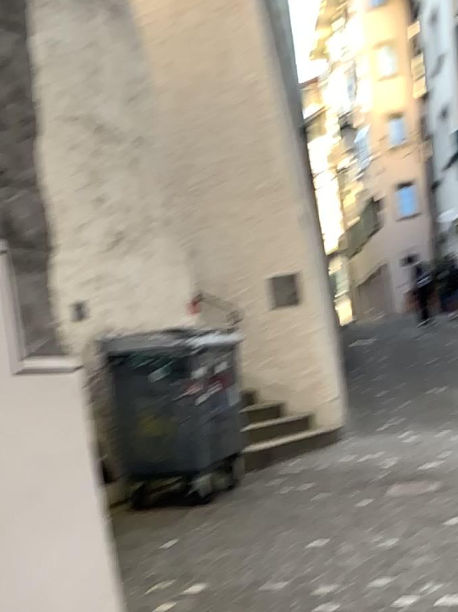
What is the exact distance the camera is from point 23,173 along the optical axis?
9.14 ft

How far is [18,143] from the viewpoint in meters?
2.78

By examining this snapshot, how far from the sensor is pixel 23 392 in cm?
262

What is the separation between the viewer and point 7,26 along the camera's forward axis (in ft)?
9.18

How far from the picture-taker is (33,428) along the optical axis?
2.63 meters
